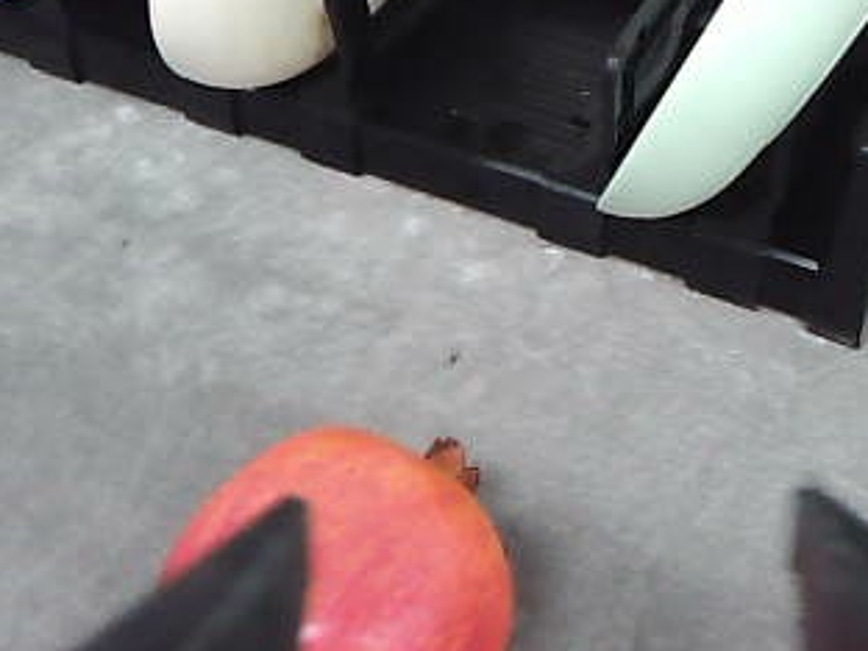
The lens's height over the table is 303 mm.
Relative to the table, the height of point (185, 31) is 86 mm.
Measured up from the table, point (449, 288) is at 0 mm.
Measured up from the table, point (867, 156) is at 74 mm.
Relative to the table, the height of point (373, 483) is 67 mm.
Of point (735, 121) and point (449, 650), point (735, 121) is higher.
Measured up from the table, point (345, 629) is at 65 mm.
